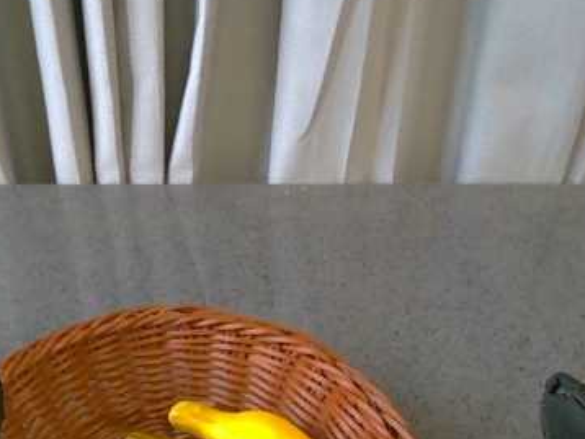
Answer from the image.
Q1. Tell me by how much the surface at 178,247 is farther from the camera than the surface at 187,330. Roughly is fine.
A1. Roughly 0.18 metres.

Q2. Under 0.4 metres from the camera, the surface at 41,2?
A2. No

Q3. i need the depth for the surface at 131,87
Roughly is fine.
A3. The camera is 0.59 metres from the surface at 131,87.

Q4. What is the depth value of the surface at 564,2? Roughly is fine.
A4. Around 0.54 metres.

